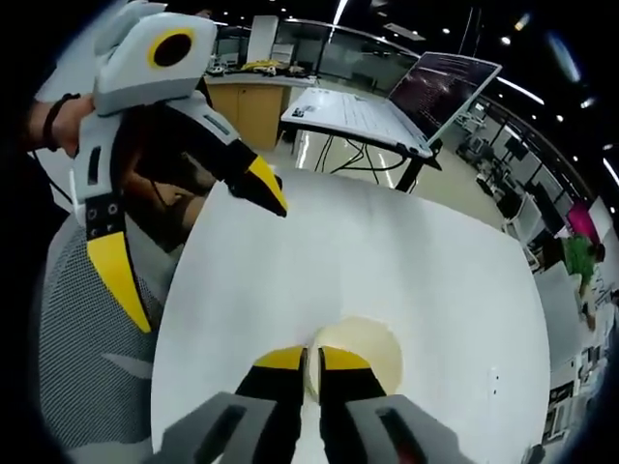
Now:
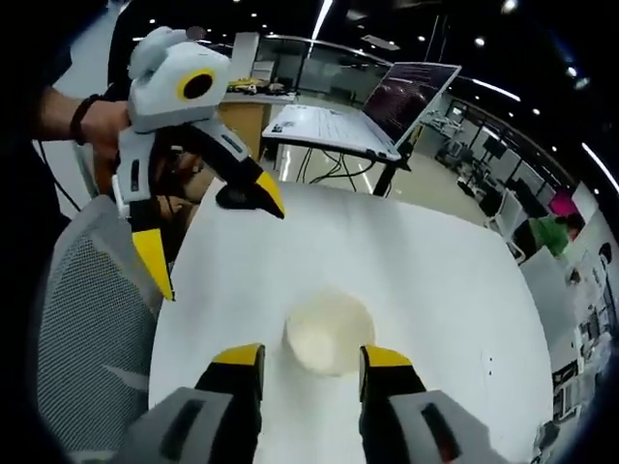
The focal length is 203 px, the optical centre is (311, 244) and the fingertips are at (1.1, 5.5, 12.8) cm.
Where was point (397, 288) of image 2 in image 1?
[415, 295]
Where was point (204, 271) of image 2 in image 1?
[209, 268]
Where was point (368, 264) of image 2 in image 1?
[387, 267]
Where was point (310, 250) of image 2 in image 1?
[327, 249]
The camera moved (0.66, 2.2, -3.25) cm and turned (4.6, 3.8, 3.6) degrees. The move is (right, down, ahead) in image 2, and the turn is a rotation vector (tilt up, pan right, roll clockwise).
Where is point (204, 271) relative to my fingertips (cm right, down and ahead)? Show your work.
Match in image 1: (209, 268)
Lens distortion: small
Corrected for the turn = (209, 268) rotated by (-4.6, -3.8, -3.6) degrees = (192, 293)
Disparity in y = 293 - 271 = 22 px
Pixels from centre = 293 - 244 = 49 px
Depth = (focal length * move down - pixels from centre * move ahead) / disparity = (203 * 2.2 - 49 * (-3.25)) / 22 = (446.6 - (-159.25)) / 22 = 605.85 / 22 = 27.5 cm
Right of the camera: about -16.2 cm
Down from the camera: about 4.1 cm
Offset = (right, down, depth) - fingertips = (-16.2, 4.1, 27.5) - (1.1, 5.5, 12.8) = (-17.3, -1.4, 14.7) cm
Between the fingers? no
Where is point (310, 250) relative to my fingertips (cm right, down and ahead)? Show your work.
Match in image 1: (327, 249)
Lens distortion: small
Corrected for the turn = (327, 249) rotated by (-4.6, -3.8, -3.6) degrees = (314, 265)
Disparity in y = 265 - 250 = 15 px
Pixels from centre = 265 - 244 = 21 px
Depth = (focal length * move down - pixels from centre * move ahead) / disparity = (203 * 2.2 - 21 * (-3.25)) / 15 = (446.6 - (-68.25)) / 15 = 514.85 / 15 = 34.3 cm
Right of the camera = (x - centre x) * depth / focal length = (310 - 311) * 34.3 / 203 = -0.2 cm
Down from the camera = (y - centre y) * depth / focal length = (250 - 244) * 34.3 / 203 = 1.0 cm
Offset = (right, down, depth) - fingertips = (-0.2, 1.0, 34.3) - (1.1, 5.5, 12.8) = (-1.3, -4.5, 21.5) cm
Between the fingers? no
